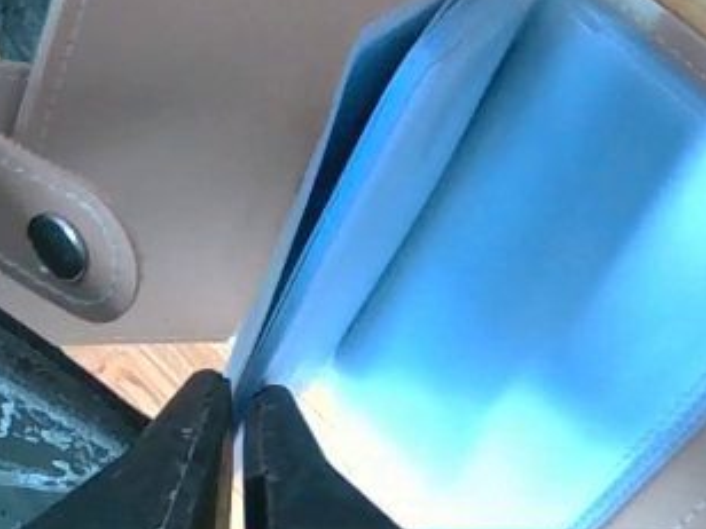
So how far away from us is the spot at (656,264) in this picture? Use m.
Roughly 0.153 m
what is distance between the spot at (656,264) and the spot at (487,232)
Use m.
Roughly 0.028 m
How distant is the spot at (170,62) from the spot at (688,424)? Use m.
Roughly 0.097 m
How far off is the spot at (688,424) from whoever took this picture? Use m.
Roughly 0.155 m
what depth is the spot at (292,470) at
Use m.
Roughly 0.103 m
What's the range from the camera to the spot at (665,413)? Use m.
Roughly 0.156 m
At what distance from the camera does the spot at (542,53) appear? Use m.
Roughly 0.156 m
